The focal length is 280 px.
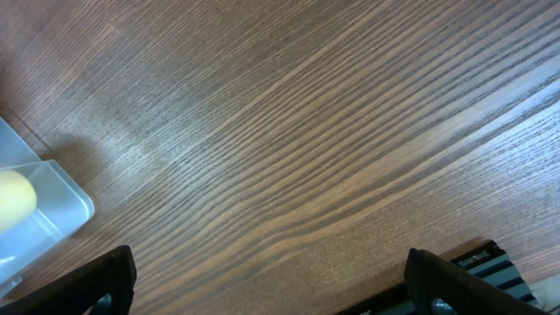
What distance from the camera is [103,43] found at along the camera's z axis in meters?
0.256

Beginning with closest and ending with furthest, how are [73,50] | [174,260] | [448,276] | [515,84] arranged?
[448,276], [515,84], [73,50], [174,260]

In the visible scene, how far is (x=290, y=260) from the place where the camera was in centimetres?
28.9

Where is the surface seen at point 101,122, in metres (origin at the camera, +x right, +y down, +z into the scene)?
(-0.174, -0.033, 0.278)

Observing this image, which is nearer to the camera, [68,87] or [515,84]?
[515,84]

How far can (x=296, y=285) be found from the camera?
297 millimetres

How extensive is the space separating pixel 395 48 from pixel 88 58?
273 millimetres

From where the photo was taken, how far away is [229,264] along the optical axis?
0.301 m

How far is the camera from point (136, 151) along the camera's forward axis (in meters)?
0.281

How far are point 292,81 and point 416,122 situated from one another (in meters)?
0.108

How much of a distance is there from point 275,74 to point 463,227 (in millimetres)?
217

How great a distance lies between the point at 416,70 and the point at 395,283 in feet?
0.666

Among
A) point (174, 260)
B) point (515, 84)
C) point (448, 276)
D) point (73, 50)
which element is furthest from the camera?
point (174, 260)

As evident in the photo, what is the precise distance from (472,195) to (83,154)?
375 millimetres

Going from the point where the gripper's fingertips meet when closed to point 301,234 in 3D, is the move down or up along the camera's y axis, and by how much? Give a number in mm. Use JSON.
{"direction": "down", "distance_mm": 41}

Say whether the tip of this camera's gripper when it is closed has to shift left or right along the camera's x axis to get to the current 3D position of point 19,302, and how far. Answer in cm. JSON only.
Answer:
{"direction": "left", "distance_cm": 5.5}

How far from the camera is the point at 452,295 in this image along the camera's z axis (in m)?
0.074

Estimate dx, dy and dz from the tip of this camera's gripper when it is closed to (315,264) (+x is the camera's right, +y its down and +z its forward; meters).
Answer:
(0.039, 0.074, 0.192)

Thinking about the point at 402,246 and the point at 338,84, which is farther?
the point at 402,246

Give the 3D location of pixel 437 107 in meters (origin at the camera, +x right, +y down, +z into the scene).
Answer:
(0.131, -0.040, 0.231)

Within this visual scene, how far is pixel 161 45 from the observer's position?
249 millimetres

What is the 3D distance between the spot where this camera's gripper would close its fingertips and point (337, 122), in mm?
171

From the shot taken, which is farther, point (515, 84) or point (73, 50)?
point (73, 50)

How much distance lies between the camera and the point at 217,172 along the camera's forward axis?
27.4 centimetres

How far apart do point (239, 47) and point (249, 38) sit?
1.1 centimetres

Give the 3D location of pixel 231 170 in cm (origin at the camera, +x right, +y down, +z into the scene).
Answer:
(-4.4, 1.3, 27.1)

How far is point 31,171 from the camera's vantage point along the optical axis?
11.94 inches
